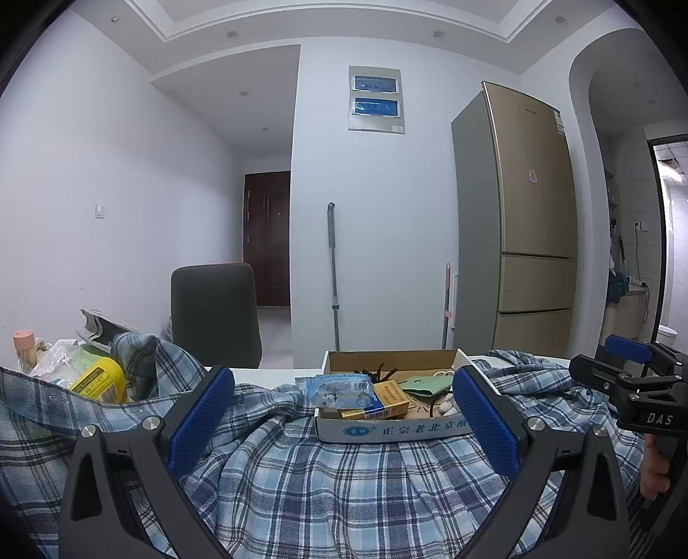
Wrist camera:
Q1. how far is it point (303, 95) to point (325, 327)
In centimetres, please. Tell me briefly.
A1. Straight-line distance, point (303, 95) to point (325, 327): 140 centimeters.

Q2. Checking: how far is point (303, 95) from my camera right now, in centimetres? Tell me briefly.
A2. The image puts point (303, 95) at a depth of 125 centimeters.

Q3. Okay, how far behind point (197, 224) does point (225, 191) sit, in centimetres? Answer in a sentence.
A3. Seen from the camera, point (225, 191) lies further off than point (197, 224) by about 64 centimeters.

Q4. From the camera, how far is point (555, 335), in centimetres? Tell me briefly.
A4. The image puts point (555, 335) at a depth of 98 centimeters.

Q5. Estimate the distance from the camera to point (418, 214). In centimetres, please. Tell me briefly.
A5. The distance from the camera to point (418, 214) is 139 centimeters.

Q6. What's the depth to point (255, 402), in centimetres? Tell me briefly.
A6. The image puts point (255, 402) at a depth of 30 centimeters.

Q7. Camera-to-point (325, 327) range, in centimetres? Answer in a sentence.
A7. From the viewpoint of this photo, point (325, 327) is 147 centimeters away.

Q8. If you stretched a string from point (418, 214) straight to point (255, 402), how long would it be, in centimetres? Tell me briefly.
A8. Point (418, 214) and point (255, 402) are 133 centimeters apart.

